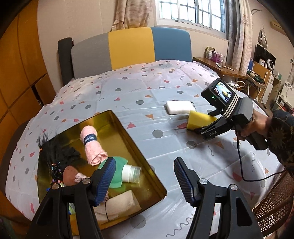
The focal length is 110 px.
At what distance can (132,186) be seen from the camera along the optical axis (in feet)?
0.708

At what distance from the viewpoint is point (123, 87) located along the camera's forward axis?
0.551m

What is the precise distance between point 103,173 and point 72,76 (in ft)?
3.946

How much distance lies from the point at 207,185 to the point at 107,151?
263 mm

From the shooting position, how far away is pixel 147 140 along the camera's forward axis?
305 millimetres

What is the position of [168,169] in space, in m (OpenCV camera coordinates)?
(0.054, 0.094, 0.242)

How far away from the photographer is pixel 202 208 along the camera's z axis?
47mm

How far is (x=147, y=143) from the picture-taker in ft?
0.976

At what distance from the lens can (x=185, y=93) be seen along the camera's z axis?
478 millimetres

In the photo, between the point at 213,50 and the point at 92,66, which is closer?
the point at 92,66

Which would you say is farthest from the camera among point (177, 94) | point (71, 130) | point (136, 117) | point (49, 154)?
point (177, 94)

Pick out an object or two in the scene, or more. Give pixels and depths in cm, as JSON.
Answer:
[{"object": "white sponge", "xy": [178, 107], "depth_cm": 37.0}]

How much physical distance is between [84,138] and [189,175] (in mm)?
261

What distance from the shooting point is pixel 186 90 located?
49.7cm

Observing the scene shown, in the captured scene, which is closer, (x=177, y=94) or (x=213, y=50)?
(x=177, y=94)

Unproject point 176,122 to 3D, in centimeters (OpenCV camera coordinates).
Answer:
(10.2, -1.9, 35.0)

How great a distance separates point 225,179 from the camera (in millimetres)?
204

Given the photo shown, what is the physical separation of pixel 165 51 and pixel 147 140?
2.937 feet
